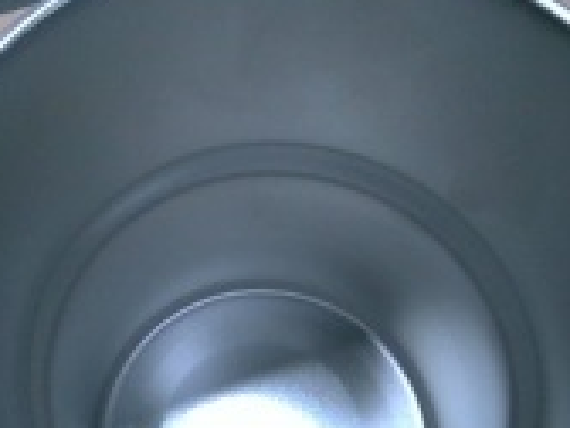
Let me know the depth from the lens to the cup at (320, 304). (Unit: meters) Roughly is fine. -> Maybe 0.13 m.
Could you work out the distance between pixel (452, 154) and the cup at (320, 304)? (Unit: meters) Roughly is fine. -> Estimated: 0.05 m.
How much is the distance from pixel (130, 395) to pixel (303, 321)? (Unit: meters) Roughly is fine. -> I'd say 0.03 m.
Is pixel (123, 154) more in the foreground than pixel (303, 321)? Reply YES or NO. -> YES.
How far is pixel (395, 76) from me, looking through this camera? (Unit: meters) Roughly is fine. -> I'd say 0.09 m.
